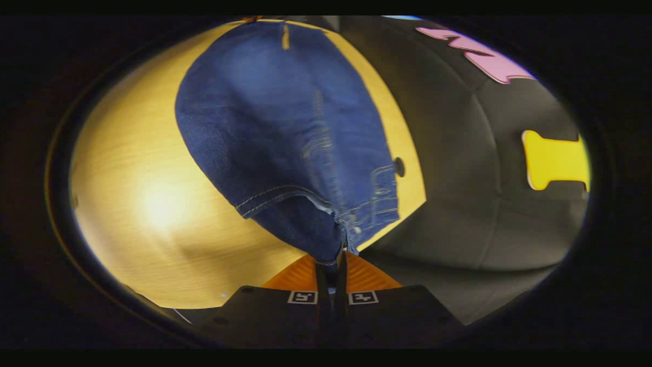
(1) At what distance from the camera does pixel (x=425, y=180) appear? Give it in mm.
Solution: 410mm
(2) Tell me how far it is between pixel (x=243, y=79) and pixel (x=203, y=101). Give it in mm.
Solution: 48mm
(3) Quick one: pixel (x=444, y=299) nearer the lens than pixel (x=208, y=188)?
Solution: No
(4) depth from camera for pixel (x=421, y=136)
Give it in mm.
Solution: 390mm
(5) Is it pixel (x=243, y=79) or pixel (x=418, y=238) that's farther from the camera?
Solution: Pixel (x=418, y=238)
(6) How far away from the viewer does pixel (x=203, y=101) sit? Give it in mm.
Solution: 110mm
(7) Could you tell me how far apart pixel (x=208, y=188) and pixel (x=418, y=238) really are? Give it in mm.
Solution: 489mm
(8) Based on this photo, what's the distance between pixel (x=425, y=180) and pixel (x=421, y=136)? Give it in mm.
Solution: 132mm
